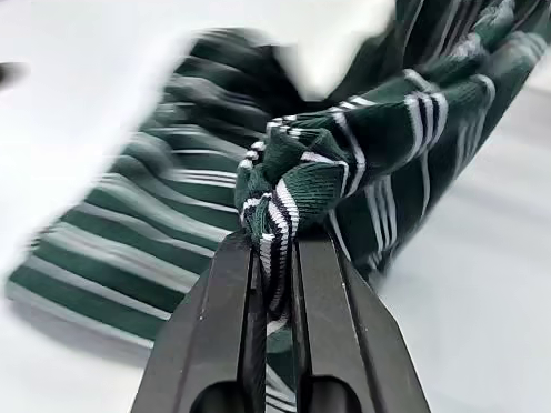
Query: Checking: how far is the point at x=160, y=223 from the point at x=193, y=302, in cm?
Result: 14.7 centimeters
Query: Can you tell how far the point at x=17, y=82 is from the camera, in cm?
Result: 31.5 centimeters
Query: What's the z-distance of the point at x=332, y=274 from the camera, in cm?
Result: 6.8 centimeters
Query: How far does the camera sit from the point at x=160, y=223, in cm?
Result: 20.1 centimeters
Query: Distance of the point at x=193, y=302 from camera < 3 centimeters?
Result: nope
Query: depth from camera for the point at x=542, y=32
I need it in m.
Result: 0.114 meters
